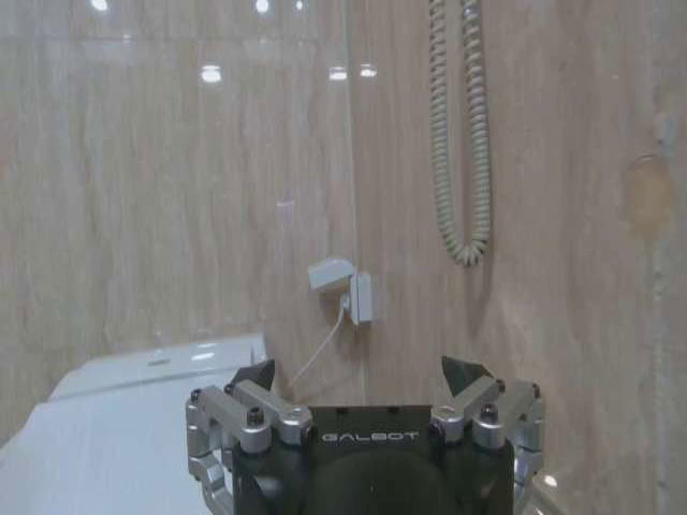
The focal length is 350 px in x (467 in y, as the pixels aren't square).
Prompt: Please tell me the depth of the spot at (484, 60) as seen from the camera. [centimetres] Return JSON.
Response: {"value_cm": 34.8}

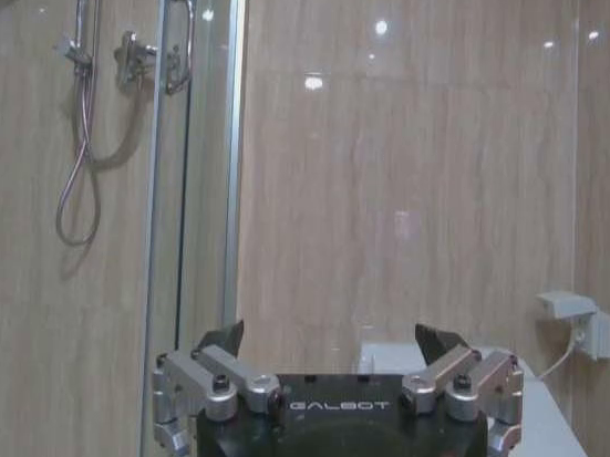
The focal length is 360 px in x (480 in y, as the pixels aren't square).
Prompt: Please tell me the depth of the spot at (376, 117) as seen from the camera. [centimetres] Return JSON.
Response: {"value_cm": 111.8}

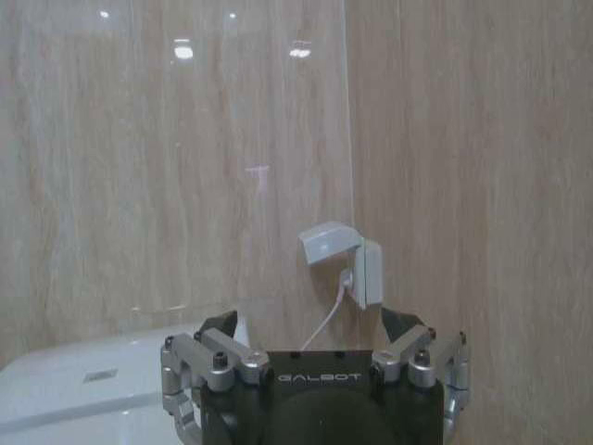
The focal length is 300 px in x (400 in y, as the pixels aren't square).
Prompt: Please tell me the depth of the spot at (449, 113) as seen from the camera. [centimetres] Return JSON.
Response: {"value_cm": 36.5}

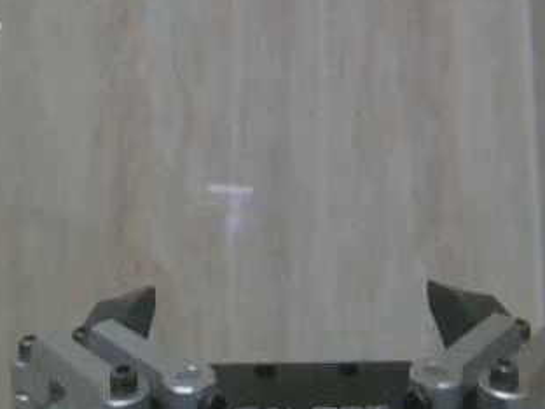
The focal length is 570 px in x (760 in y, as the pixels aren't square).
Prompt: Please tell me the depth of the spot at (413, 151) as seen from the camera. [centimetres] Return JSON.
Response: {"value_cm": 50.5}

